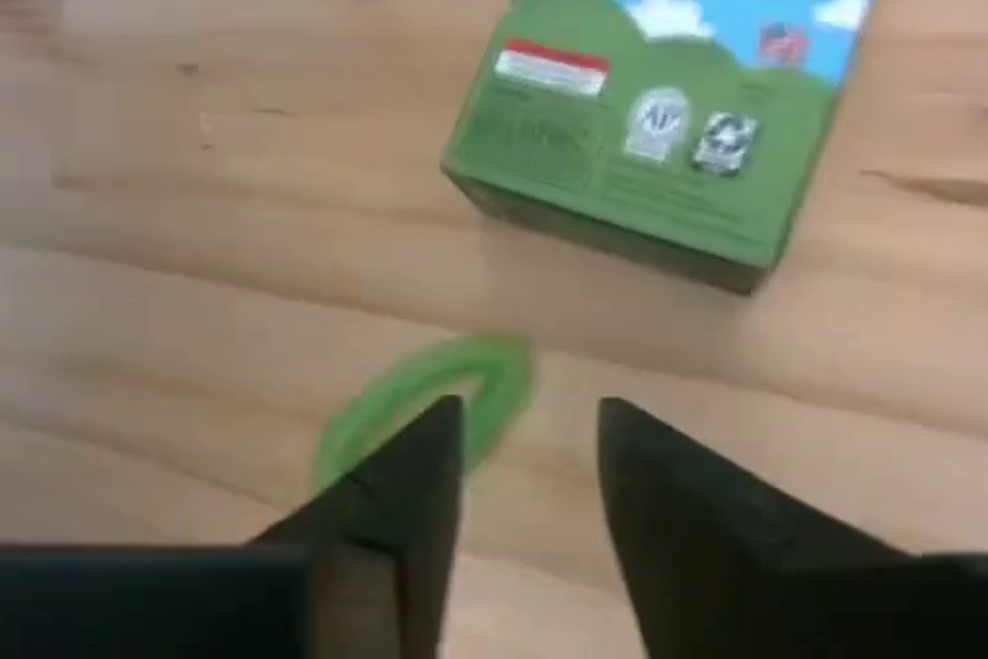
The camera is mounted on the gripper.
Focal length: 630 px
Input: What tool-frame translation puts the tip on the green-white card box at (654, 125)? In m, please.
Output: 0.025 m to the right, 0.046 m up, 0.038 m forward
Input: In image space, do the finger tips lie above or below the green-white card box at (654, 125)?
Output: below
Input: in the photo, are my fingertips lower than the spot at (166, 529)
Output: no
